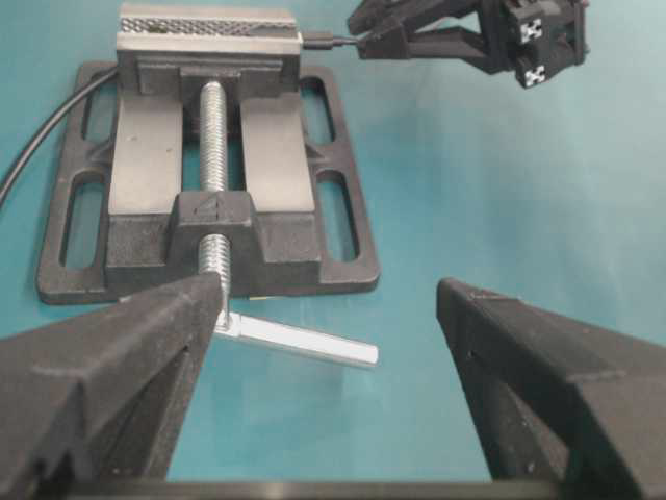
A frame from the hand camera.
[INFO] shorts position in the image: not in view
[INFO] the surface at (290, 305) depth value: 33 centimetres
